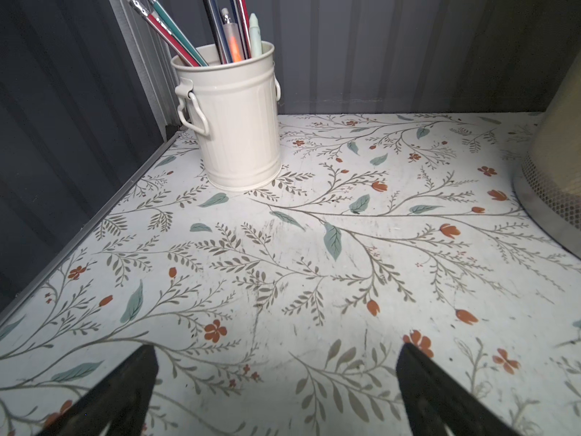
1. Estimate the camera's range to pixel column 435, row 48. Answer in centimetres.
36.7 centimeters.
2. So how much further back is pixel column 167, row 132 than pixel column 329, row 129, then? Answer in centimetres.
9.1 centimeters.
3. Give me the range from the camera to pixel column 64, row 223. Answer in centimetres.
27.7 centimeters.
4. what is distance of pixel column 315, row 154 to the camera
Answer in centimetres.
31.1 centimeters.
